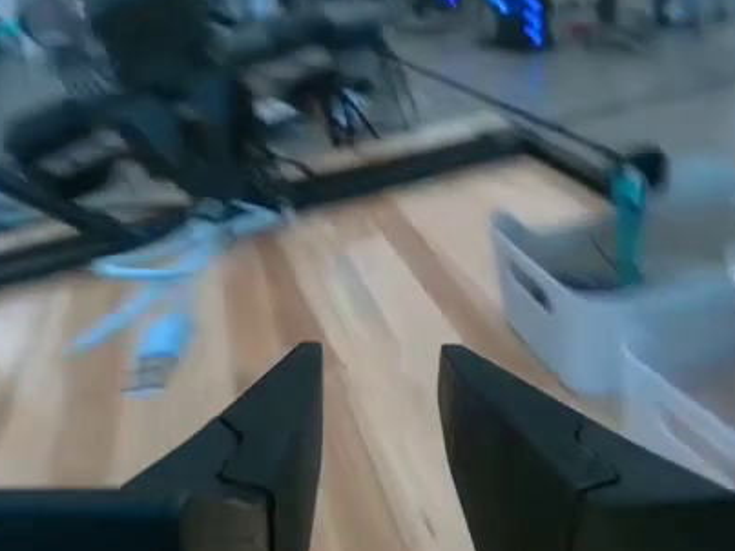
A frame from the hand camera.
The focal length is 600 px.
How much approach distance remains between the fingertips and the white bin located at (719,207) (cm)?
34.0 centimetres
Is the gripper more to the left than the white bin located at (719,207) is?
yes
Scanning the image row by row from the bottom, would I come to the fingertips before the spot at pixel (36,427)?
no
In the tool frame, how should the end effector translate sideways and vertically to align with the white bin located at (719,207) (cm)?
right 28.4 centimetres, down 5.8 centimetres
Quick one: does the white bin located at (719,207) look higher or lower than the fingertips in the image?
higher
